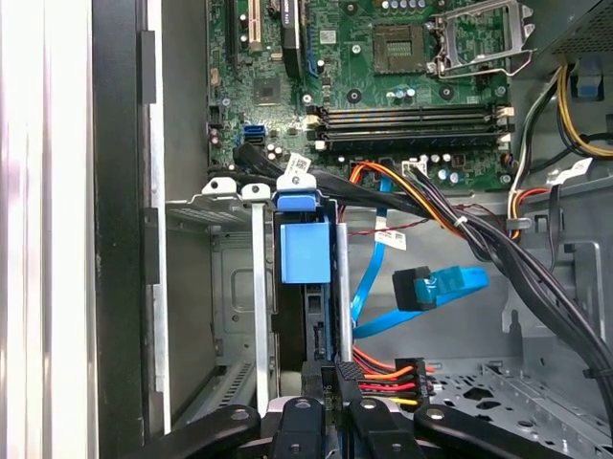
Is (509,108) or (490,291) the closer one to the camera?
(509,108)

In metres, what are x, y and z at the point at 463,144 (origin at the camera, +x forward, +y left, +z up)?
(0.298, -0.125, 0.070)

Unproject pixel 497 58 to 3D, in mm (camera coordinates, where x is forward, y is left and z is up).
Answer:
(287, -147, 134)

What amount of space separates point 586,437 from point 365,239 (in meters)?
0.186

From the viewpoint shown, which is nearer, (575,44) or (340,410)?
(340,410)

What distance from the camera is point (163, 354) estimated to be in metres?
0.157

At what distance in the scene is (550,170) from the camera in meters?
0.310

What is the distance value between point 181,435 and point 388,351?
0.247 meters

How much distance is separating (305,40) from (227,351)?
251mm

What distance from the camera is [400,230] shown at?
0.322m

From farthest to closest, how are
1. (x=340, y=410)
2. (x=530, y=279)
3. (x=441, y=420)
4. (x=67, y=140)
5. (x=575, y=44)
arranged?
(x=67, y=140), (x=575, y=44), (x=530, y=279), (x=340, y=410), (x=441, y=420)

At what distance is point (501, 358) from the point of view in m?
0.314

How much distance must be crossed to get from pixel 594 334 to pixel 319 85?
25.0cm

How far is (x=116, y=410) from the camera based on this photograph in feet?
0.492

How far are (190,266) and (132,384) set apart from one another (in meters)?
0.118

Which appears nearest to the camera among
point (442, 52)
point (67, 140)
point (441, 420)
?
point (441, 420)

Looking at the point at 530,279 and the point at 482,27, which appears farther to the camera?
the point at 482,27

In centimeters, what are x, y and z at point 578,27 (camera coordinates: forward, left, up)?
(24.4, -17.8, 13.4)

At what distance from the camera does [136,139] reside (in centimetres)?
15.4

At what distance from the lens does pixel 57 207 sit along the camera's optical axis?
0.335 m

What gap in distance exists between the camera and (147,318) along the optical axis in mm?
155

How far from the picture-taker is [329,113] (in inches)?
11.84

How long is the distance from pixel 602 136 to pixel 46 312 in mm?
496
